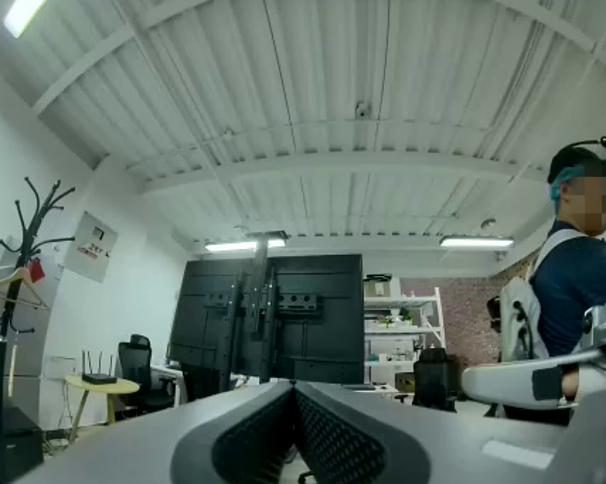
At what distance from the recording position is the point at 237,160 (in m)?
2.137

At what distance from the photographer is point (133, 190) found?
7.127 feet

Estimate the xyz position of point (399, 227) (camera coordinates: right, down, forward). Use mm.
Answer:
(1437, -247, 3078)

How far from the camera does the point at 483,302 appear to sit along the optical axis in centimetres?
368.8

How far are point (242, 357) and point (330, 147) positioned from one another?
1.899m

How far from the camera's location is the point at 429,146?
1859 mm

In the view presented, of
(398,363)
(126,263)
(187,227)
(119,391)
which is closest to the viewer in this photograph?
(119,391)

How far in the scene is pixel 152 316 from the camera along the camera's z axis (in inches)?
89.65

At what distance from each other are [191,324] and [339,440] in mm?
1342

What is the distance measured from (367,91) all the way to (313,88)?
0.405 meters

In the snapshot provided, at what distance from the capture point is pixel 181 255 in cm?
315.6

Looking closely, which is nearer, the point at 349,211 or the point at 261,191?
the point at 261,191

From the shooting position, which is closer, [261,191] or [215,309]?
[215,309]

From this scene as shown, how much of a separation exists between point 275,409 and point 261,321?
100.2cm

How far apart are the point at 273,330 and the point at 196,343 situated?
536mm

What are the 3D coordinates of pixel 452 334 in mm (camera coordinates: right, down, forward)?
(3282, 1886, 3846)

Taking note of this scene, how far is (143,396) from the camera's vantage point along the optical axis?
1523mm

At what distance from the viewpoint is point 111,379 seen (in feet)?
3.372

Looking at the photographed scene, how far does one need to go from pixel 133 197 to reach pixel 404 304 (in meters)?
3.766

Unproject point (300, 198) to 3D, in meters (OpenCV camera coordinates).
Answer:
(-0.024, -0.536, 2.656)

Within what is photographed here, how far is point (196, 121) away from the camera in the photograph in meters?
1.699

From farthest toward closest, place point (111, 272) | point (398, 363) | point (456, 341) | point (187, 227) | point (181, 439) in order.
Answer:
point (456, 341) > point (187, 227) > point (398, 363) > point (111, 272) > point (181, 439)

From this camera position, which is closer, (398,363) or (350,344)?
(350,344)
